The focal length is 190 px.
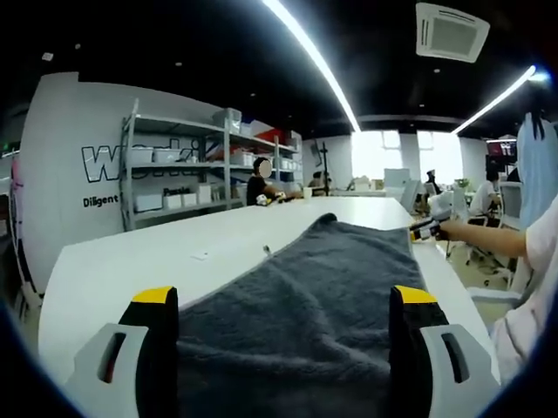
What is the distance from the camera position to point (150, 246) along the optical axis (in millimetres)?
491

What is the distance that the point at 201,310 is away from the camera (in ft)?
0.681

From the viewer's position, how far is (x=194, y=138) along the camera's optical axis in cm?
272.2

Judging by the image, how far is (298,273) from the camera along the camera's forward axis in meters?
0.325

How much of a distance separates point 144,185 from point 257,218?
82.65 inches

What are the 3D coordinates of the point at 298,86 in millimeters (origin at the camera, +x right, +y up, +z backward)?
(321, 2378, -3022)

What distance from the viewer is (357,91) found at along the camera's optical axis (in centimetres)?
323.3

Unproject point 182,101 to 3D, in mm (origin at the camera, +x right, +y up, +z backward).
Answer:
(-1688, 1823, -2414)

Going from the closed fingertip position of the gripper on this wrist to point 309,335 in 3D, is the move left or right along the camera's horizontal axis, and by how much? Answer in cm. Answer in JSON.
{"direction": "right", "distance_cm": 3.2}

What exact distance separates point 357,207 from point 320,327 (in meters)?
1.109

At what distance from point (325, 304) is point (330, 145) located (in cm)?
650.5

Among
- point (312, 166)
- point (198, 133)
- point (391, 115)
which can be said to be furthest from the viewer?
point (312, 166)

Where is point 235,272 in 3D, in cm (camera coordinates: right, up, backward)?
(-9.5, -13.1, -35.7)

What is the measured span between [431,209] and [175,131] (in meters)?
2.876

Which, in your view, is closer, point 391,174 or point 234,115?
point 234,115

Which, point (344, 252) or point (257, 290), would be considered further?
point (344, 252)

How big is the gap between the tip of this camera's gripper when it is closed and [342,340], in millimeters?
112

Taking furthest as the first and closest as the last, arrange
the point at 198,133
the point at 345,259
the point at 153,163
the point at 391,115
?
the point at 391,115 → the point at 198,133 → the point at 153,163 → the point at 345,259

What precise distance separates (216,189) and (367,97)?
3.929 meters

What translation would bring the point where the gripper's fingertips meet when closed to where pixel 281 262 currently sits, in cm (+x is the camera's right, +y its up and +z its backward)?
(0.1, -6.3, -25.5)

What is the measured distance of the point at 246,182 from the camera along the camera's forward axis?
3.739 m

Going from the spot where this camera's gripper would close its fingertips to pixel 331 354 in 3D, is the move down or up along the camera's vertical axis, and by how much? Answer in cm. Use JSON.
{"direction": "down", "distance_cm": 8.7}

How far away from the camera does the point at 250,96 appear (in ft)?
10.404

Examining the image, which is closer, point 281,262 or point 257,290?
point 257,290

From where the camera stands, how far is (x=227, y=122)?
2.492 metres

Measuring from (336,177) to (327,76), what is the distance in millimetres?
4140

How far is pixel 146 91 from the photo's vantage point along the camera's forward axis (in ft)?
5.820
